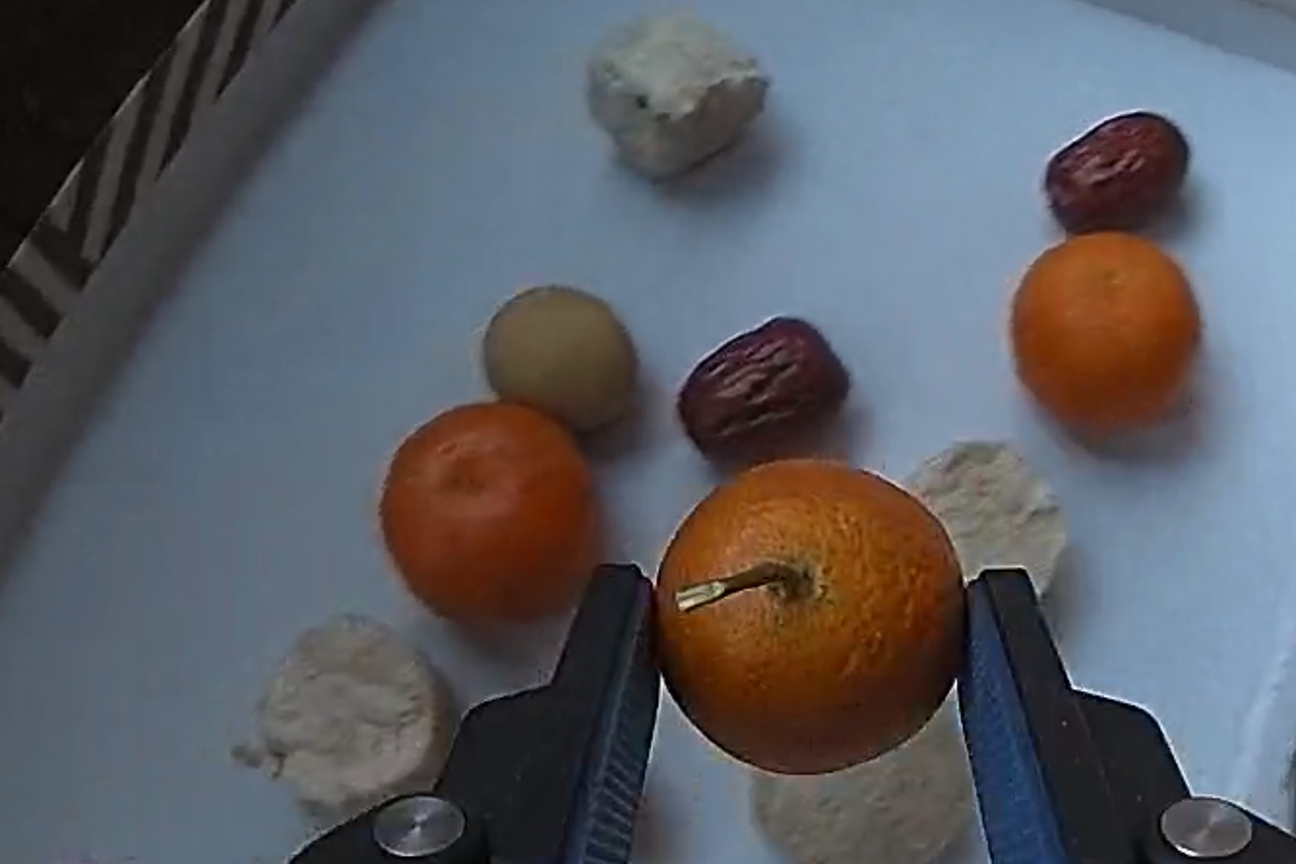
The orange at [812, 601] is roughly 2.9 centimetres across.
Seen from the camera, of the orange at [812, 601] and the small brown fruit at [770, 382] the further one is the small brown fruit.
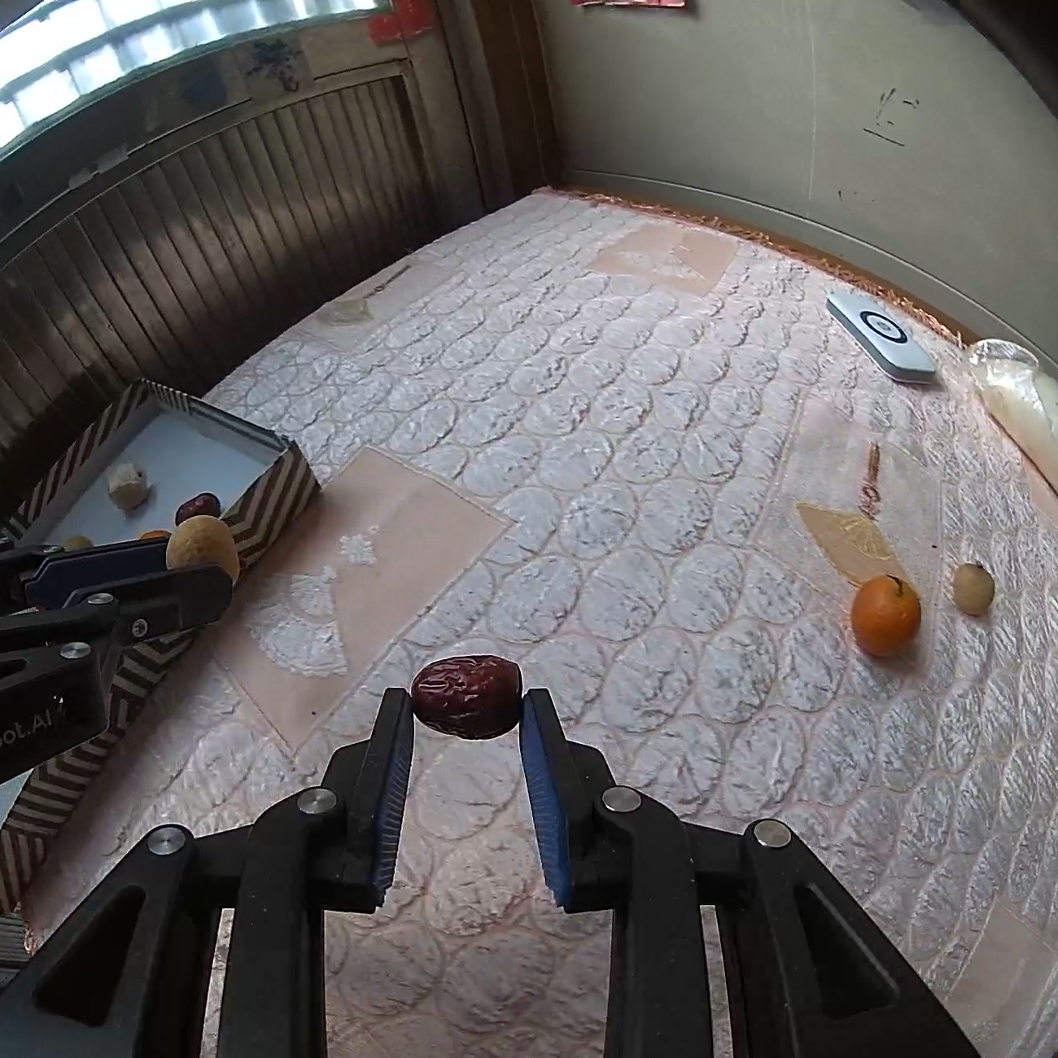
The red date at [459, 696] is roughly 2.6 centimetres across.
Seen from the camera, of the orange at [884, 611] and the striped shallow box the further one is the striped shallow box.
